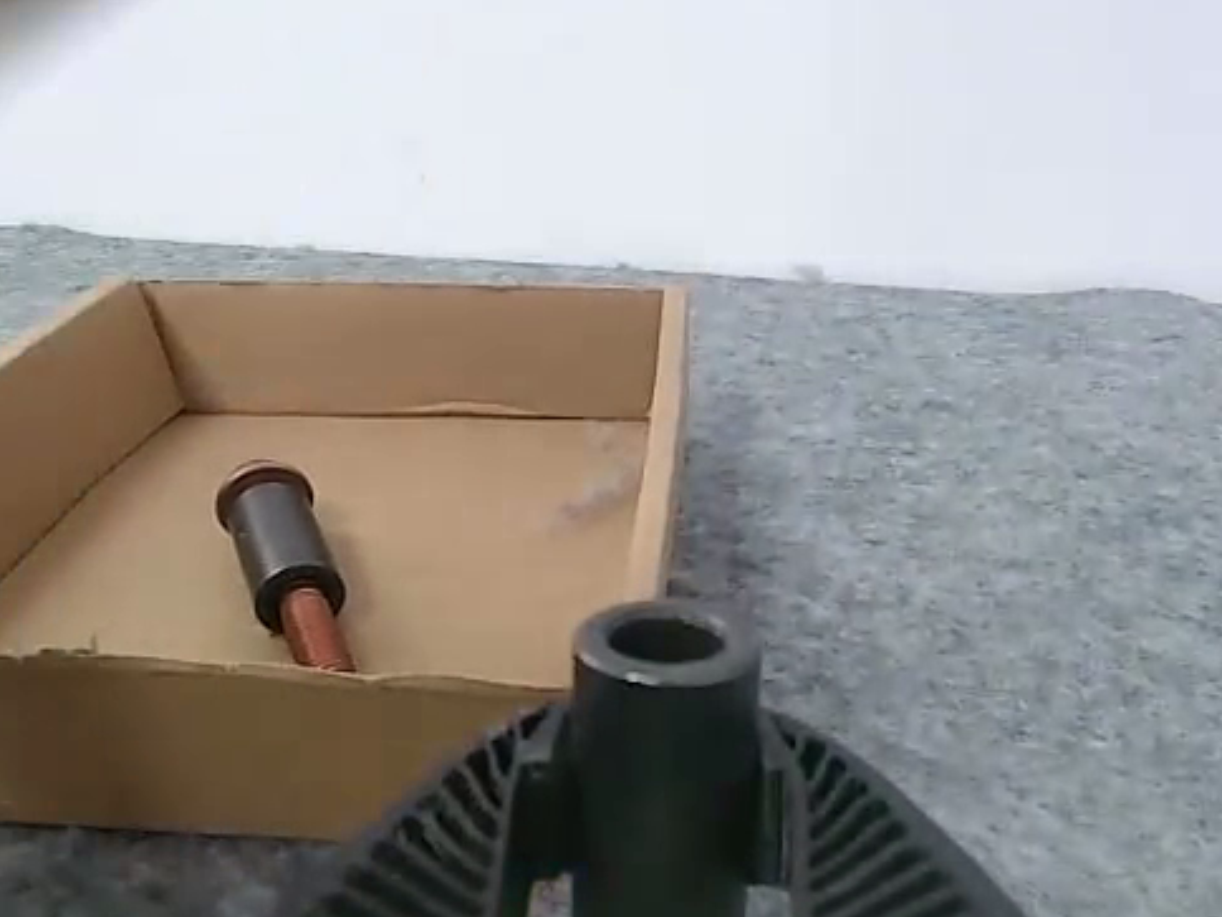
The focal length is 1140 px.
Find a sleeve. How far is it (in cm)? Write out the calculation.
Position in the image: (662, 776)
Edge pixels: (566, 794), (763, 794)
Size in pixels = 763 − 566 = 197 px
Actual size ≈ 2.0 cm
Depth = focal length × actual size ÷ size in pixels = 1140 × 2.0 ÷ 197 = 11.6 cm
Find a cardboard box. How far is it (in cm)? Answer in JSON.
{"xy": [400, 349], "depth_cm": 30.6}
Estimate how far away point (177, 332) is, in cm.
30.7
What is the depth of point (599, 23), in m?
0.391
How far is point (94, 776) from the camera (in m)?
0.185
